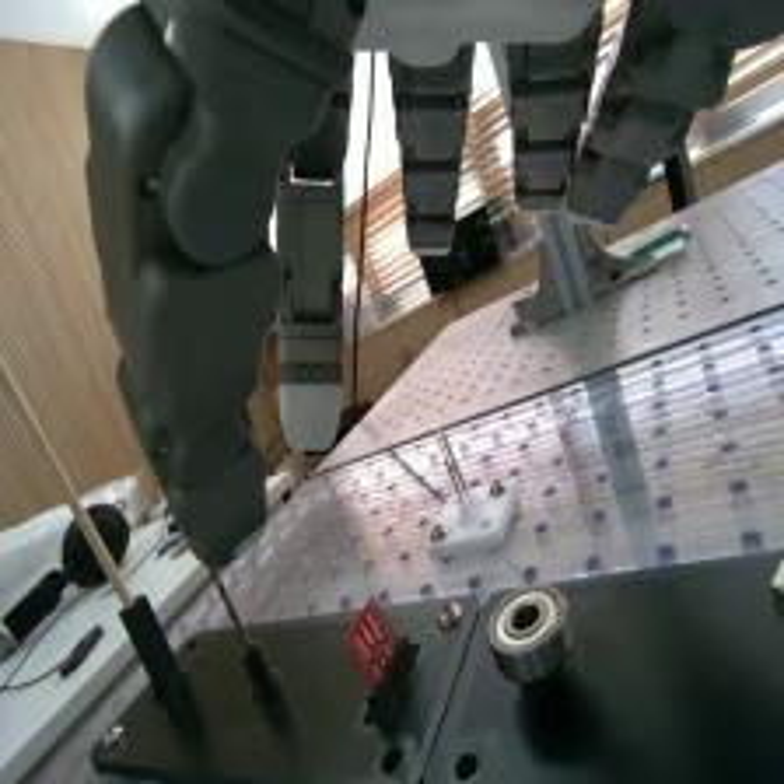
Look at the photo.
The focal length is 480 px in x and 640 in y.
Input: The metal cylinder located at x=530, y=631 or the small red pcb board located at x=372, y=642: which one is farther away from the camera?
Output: small red pcb board
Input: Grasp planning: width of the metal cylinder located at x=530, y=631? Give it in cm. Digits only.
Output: 2.2
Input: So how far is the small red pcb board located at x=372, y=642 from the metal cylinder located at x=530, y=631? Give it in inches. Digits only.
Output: 2.4
